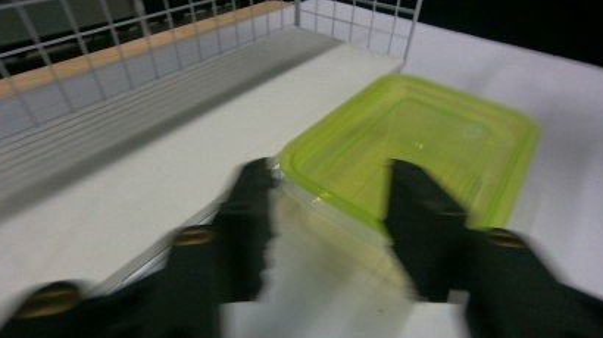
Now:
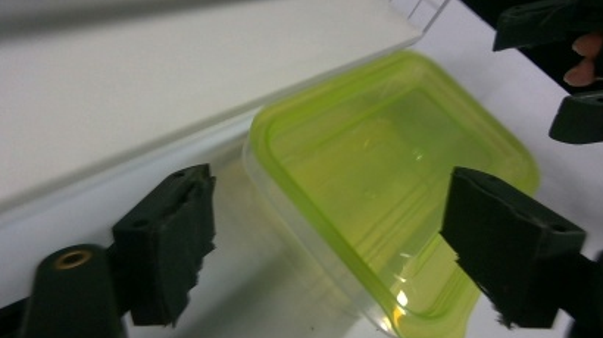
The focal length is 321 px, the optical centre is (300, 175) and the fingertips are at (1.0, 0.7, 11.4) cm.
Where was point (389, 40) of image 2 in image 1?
[376, 74]
